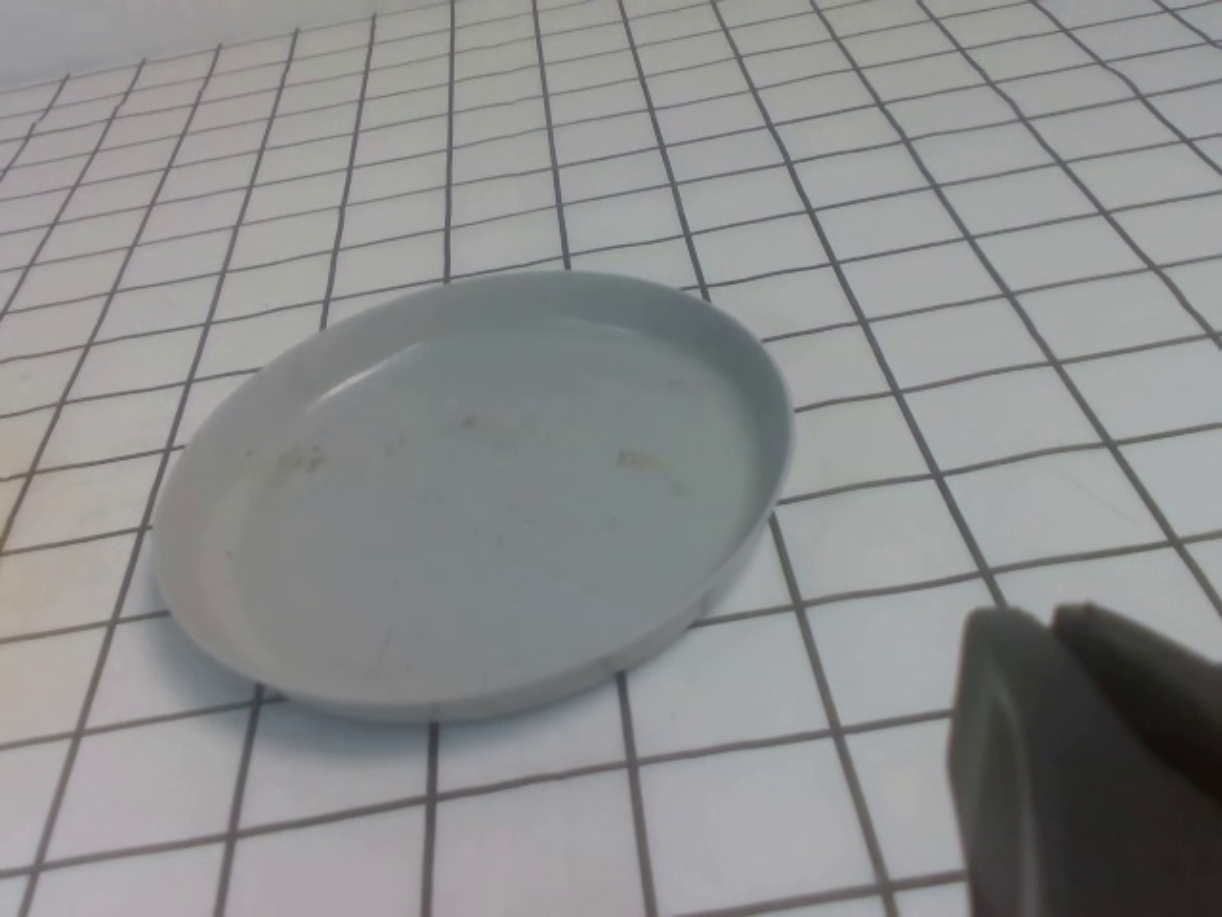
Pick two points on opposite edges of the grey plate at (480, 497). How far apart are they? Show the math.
True span ≈ 19.3 cm
Opposite edges: (161, 585), (791, 413)
Apparent span = sqrt((791 - 161)^2 + (585 - 413)^2) = 653 px
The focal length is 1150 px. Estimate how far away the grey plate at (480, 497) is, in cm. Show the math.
Distance from the camera = focal length * true span / apparent span = 1150 * 19.3 / 653 = 34.0 cm
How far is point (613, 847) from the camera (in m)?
0.269
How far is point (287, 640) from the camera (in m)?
0.335
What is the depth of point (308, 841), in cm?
28.6
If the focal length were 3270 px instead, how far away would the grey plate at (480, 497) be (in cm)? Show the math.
Distance from the camera = focal length * true span / apparent span = 3270 * 19.3 / 653 = 96.6 cm
